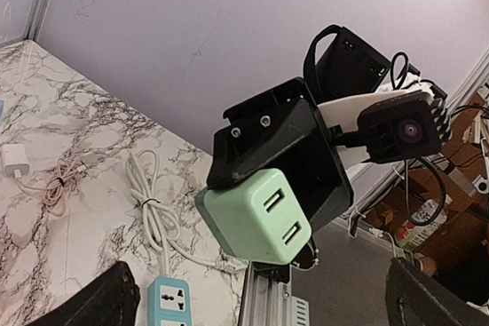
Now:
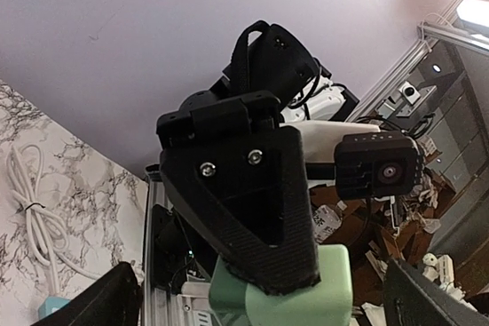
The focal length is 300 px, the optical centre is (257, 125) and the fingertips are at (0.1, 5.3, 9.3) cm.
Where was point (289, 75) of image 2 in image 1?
[360, 72]
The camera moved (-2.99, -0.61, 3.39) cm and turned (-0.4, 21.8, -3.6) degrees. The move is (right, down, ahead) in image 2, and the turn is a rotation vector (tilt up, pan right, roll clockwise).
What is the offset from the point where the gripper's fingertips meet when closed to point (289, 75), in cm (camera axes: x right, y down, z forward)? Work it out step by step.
In image 1: (360, 72)
Lens distortion: too large to triangulate
Depth ≈ 22.4 cm
Right of the camera = (x - centre x) · depth / focal length = (289 - 257) · 22.4 / 300 = 2.4 cm
Down from the camera = (y - centre y) · depth / focal length = (75 - 125) · 22.4 / 300 = -3.7 cm
From the fingertips = (right, down, depth) - fingertips = (2.4, -3.7, 22.4) - (0.1, 5.3, 9.3) = (2.3, -9.0, 13.1) cm
If I closed now, would that point be between the fingertips? no
